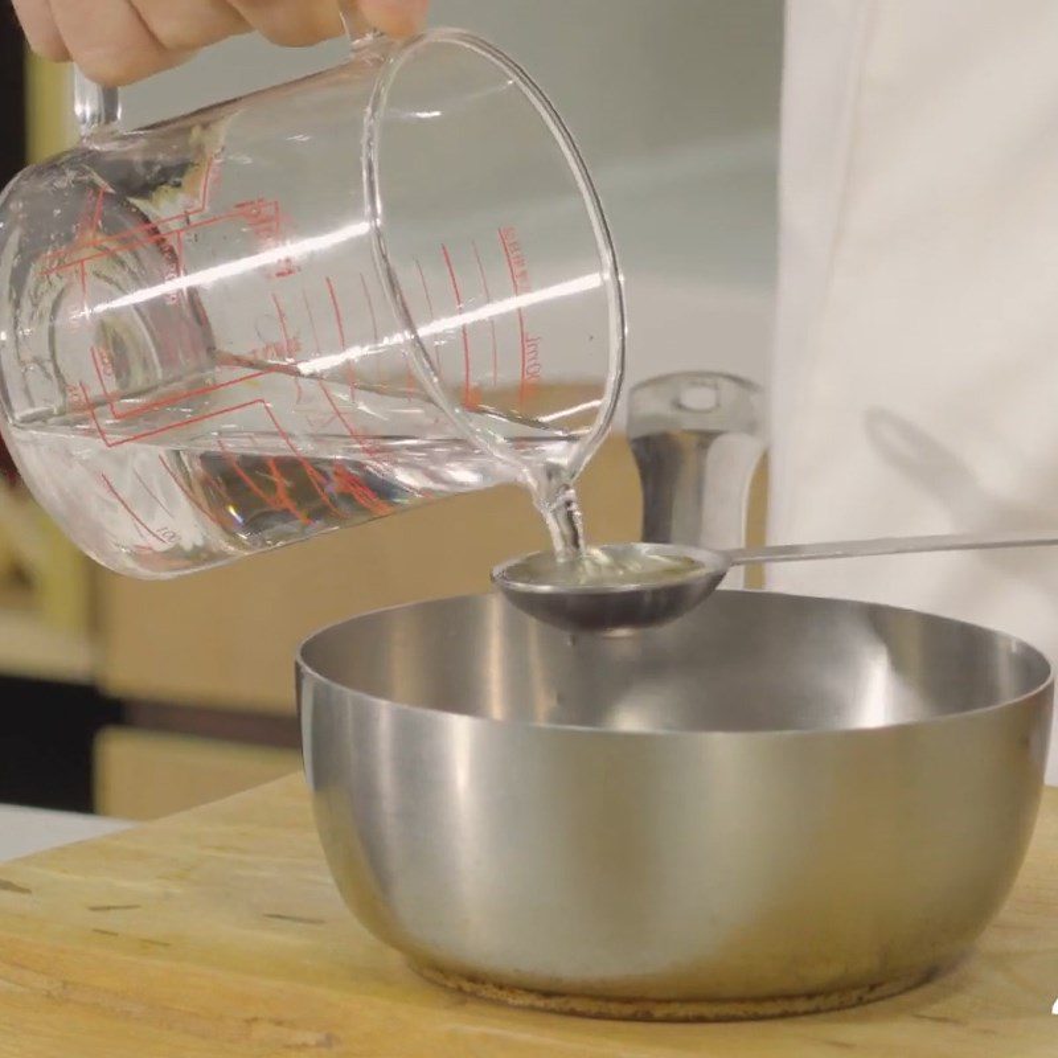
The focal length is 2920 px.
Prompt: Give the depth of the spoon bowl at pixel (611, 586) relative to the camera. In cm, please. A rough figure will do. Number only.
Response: 67

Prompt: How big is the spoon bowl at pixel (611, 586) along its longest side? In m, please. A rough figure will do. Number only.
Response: 0.05

